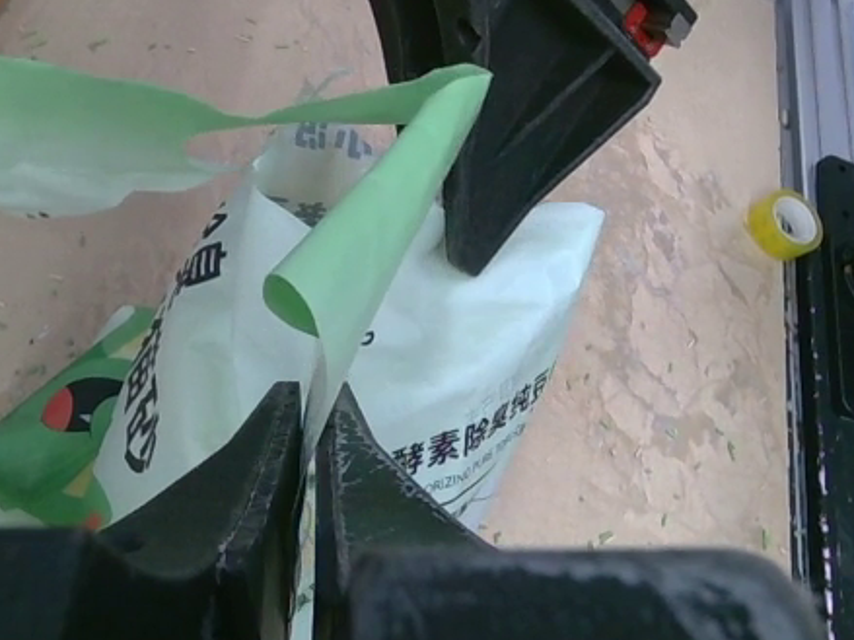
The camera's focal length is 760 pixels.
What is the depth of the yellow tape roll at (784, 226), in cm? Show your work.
Real span ≈ 4.4 cm
Edges: (767, 197), (801, 254)
Apparent span = √((801 − 767)² + (254 − 197)²) = 66 px
Distance = focal length × real span / apparent span = 760 × 4.4 / 66 = 50.7 cm
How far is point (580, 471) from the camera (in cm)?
41.7
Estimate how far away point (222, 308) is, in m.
0.222
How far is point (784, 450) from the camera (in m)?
0.464
